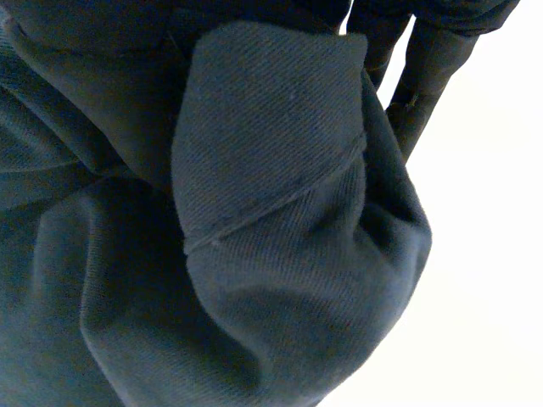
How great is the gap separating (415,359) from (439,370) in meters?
0.032

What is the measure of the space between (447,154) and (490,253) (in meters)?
0.160

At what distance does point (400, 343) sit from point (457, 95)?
40.1 centimetres

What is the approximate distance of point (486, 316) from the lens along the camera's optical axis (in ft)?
1.493

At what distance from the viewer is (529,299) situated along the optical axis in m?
0.449

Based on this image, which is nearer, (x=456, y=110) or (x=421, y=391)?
(x=421, y=391)

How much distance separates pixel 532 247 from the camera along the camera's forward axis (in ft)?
1.520

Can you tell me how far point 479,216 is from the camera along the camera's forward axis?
489 millimetres

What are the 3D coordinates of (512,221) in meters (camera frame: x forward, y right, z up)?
(0.477, 0.351, -0.030)

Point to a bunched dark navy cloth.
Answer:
[254, 254]

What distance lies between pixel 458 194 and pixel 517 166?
9.3 cm

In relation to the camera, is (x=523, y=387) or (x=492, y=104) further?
(x=492, y=104)

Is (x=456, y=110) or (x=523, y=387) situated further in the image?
(x=456, y=110)

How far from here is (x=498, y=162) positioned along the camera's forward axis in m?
0.502

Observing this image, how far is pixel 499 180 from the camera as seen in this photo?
49.5 cm

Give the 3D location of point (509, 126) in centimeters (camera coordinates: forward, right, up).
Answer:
(51.0, 37.1, 11.4)

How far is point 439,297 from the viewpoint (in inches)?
18.68

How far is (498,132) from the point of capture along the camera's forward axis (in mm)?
512
